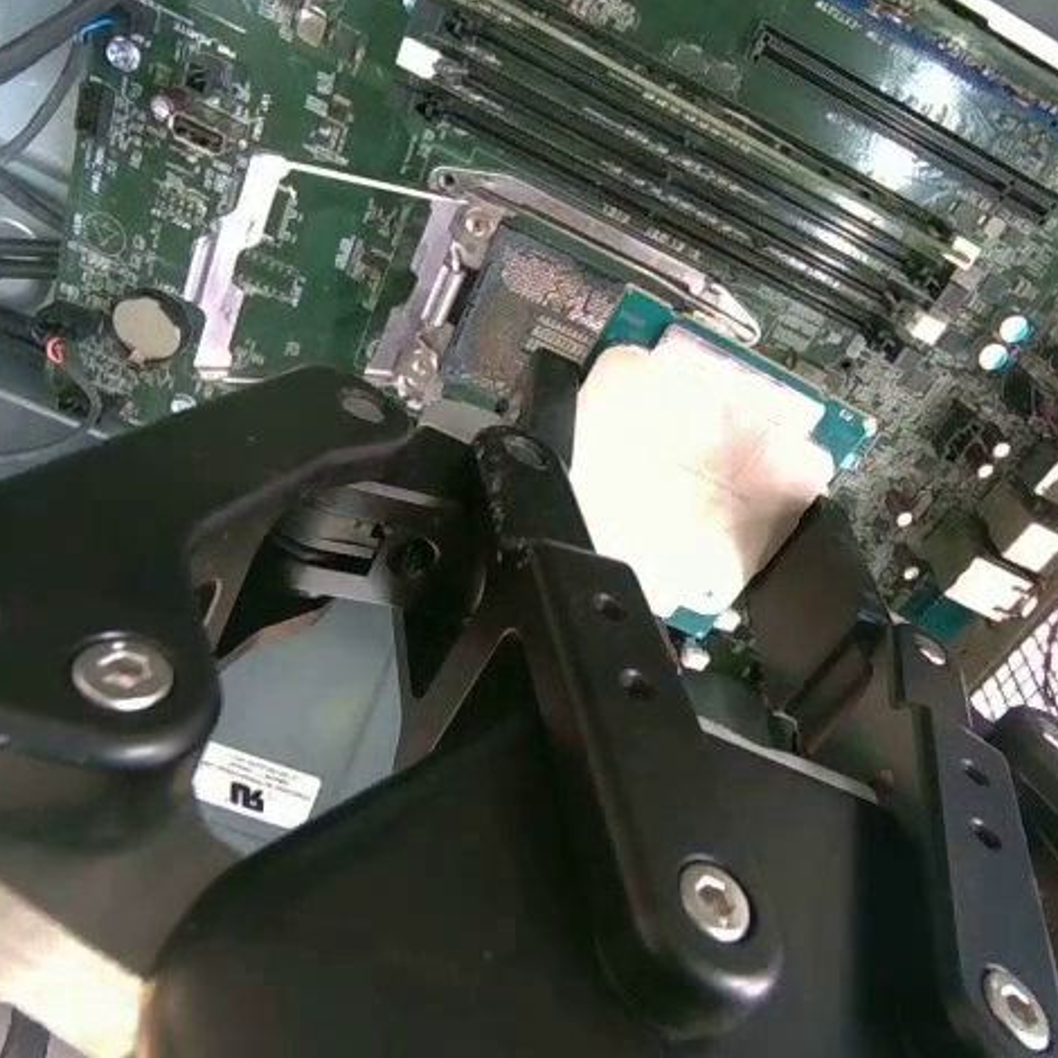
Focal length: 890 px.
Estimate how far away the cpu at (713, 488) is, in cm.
14.9
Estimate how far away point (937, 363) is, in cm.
26.6
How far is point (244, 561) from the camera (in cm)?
8.9
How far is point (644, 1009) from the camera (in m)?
0.058
